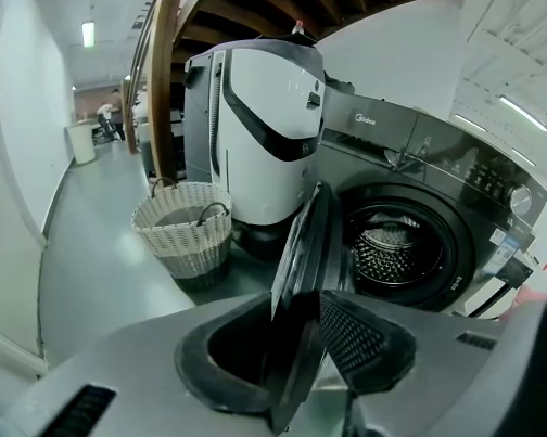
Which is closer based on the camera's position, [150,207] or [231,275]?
[150,207]

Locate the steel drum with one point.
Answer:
(396, 255)

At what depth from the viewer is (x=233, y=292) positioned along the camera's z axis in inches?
31.52

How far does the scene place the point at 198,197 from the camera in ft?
2.758

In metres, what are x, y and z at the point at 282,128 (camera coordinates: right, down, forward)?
(0.030, -0.356, 0.595)

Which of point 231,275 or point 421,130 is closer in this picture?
point 421,130

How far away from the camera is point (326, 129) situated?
35.5 centimetres

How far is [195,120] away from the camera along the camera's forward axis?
2.298ft

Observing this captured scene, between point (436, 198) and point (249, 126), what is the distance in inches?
25.20

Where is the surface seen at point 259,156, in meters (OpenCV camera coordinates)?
(-0.058, -0.249, 0.637)

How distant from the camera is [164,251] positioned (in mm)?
555

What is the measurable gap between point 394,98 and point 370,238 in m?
1.379

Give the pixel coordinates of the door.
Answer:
[309,261]

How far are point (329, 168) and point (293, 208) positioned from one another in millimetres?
478

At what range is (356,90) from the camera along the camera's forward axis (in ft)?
3.955

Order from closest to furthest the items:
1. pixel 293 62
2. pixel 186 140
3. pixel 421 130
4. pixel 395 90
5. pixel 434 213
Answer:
pixel 421 130 < pixel 434 213 < pixel 293 62 < pixel 186 140 < pixel 395 90

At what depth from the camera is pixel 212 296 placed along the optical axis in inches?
30.20

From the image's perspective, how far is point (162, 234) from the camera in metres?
0.514

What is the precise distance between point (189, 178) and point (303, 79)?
2.649 feet
